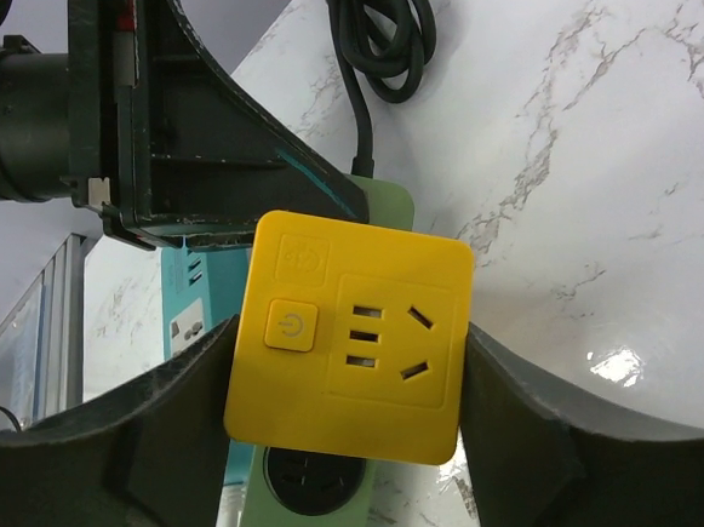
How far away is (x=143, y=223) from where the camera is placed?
0.16 metres

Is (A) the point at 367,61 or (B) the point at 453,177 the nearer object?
(B) the point at 453,177

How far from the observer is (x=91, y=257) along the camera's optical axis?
480 mm

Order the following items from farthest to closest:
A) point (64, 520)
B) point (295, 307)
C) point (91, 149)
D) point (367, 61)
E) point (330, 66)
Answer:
point (330, 66)
point (367, 61)
point (91, 149)
point (295, 307)
point (64, 520)

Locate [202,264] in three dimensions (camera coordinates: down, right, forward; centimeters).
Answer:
(0.1, -8.6, 27.3)

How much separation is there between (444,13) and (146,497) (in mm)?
251

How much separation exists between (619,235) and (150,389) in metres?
0.15

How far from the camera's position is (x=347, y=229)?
0.405 ft

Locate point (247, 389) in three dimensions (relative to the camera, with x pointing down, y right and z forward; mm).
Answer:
(31, -26, 116)

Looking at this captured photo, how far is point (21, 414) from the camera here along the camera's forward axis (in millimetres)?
472

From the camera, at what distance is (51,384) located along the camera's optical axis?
0.46 meters

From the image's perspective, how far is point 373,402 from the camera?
117 millimetres

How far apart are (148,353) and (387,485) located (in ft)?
0.76

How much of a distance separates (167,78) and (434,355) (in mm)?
139

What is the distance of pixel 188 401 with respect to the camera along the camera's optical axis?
9.6cm

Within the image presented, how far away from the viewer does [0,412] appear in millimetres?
525

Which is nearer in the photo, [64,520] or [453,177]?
[64,520]

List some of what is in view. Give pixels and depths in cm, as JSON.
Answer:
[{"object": "yellow plug", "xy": [349, 336], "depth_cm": 12.0}]
